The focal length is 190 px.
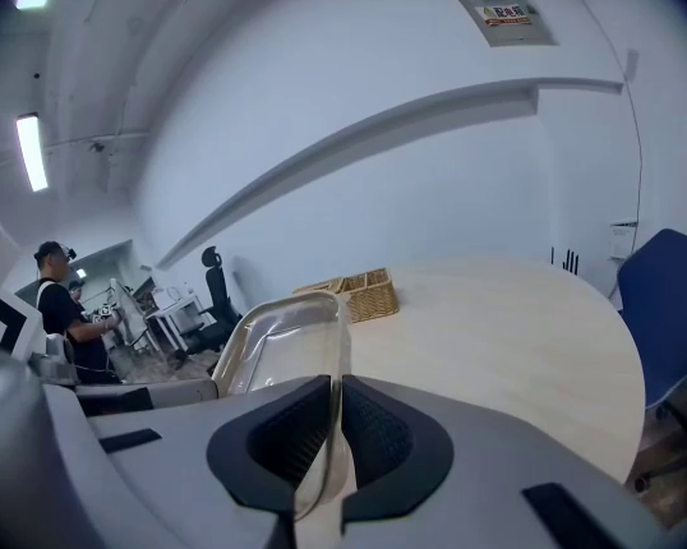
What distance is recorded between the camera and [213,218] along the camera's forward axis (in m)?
1.661

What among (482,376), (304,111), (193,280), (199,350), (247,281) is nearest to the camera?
(482,376)

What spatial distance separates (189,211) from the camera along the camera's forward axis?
1609mm

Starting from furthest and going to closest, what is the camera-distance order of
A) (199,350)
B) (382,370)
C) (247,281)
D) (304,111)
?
(247,281), (199,350), (304,111), (382,370)

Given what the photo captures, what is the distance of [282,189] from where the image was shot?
52.59 inches

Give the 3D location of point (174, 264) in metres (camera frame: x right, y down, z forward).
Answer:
(-2.543, -0.156, 2.358)

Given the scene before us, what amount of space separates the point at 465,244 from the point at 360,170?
0.779m

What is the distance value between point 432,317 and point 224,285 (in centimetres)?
176.2

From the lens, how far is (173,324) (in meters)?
2.099

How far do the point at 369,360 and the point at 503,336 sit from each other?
259 mm

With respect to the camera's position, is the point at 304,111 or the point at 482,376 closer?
the point at 482,376

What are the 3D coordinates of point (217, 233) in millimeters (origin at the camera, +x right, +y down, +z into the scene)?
(-1280, -428, 1747)

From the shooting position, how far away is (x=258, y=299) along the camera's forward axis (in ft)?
6.144

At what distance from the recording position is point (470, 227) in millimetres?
998

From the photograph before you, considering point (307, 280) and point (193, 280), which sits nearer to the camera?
point (307, 280)

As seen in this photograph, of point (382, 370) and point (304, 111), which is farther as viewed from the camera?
point (304, 111)

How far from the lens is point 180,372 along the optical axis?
1.821 meters

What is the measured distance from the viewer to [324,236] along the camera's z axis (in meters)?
1.357

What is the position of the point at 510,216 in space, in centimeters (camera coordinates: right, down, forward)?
(95.8, -34.0, 88.6)

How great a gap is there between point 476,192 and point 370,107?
2.408 ft

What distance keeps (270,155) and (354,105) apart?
0.613 metres

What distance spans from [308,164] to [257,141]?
0.391 metres

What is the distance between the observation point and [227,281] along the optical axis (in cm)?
194.8
